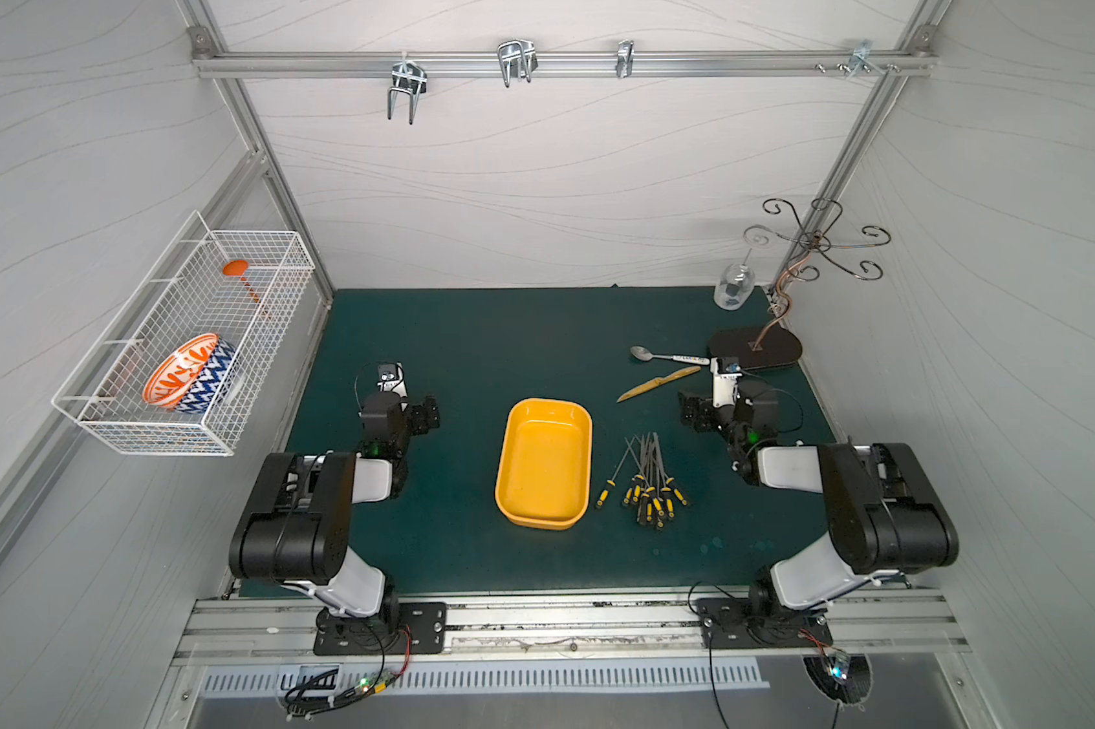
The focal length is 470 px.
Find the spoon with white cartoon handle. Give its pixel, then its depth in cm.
(636, 351), 109.5 cm
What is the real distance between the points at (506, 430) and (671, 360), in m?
0.44
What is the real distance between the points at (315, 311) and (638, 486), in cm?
90.2
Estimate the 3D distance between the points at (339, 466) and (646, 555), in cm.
57.3
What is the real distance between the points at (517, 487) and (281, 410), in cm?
56.6
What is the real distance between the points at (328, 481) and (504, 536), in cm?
43.9
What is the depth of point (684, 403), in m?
0.90
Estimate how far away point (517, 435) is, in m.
0.96
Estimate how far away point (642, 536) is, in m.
0.84
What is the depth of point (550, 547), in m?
0.84
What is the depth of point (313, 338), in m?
1.20
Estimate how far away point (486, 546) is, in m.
0.84
